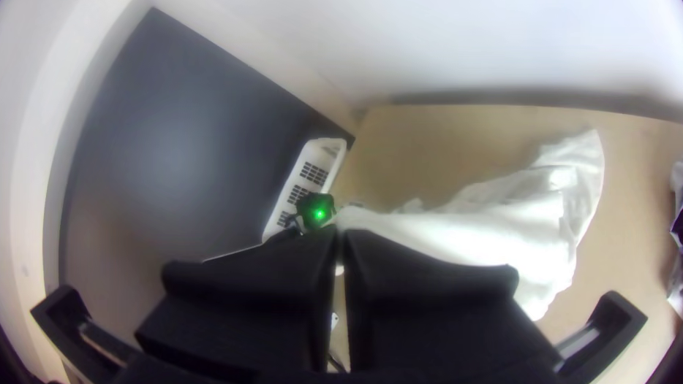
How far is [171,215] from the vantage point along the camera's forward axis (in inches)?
54.04

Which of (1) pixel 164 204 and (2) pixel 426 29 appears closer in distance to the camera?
(2) pixel 426 29

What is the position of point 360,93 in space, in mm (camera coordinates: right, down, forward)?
(88, -462, 1110)

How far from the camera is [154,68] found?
111.5cm

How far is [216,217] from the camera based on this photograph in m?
1.544

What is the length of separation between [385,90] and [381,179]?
0.459m

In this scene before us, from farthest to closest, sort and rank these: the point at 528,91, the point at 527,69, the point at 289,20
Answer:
the point at 289,20 > the point at 528,91 > the point at 527,69

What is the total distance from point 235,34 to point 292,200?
94.1 cm

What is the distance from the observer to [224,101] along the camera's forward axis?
4.687ft

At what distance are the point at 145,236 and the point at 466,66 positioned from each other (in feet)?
6.339

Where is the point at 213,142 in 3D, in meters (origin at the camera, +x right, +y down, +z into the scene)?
(-0.824, -0.300, 1.448)

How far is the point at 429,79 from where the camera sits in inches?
29.05

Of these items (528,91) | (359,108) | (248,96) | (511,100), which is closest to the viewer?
(528,91)

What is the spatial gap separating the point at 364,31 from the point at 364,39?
0.121 feet

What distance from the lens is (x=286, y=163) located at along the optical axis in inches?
68.74

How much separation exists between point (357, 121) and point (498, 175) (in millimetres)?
1168

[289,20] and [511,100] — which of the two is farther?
[289,20]

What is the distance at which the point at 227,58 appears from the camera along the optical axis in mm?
1359

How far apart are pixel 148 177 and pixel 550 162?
73.22 inches

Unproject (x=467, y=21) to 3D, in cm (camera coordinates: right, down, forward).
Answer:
(29.6, -38.5, 42.5)

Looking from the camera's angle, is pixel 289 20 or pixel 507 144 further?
pixel 289 20

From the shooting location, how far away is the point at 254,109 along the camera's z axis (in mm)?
1550

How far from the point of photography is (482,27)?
1.363 ft
